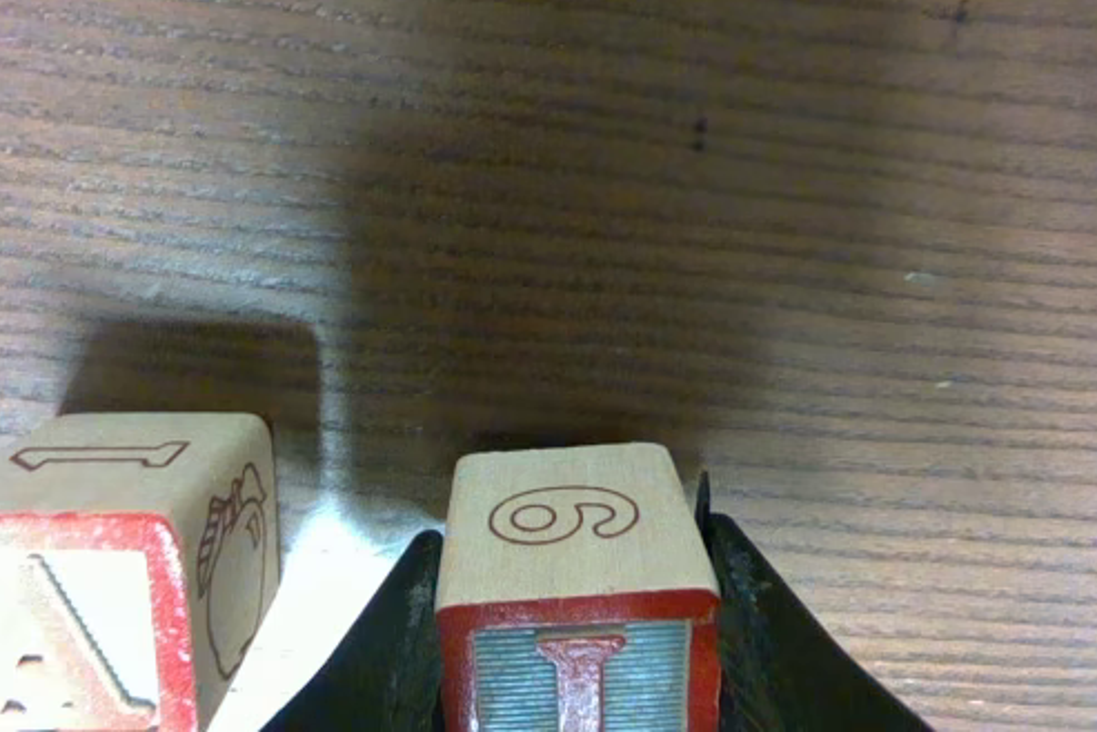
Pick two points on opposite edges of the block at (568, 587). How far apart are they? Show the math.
Real size ≈ 3.0 cm
Edges: (439, 587), (717, 587)
Apparent size = 717 − 439 = 278 px
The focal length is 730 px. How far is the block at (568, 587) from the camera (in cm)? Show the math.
Distance from the camera = focal length × real size / apparent size = 730 × 3.0 / 278 = 7.9 cm
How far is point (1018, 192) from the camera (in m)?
0.103
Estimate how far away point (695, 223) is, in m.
0.100
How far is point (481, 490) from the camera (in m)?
0.093
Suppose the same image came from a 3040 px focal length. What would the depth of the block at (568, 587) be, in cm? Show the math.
Distance from the camera = focal length × real size / apparent size = 3040 × 3.0 / 278 = 32.8 cm
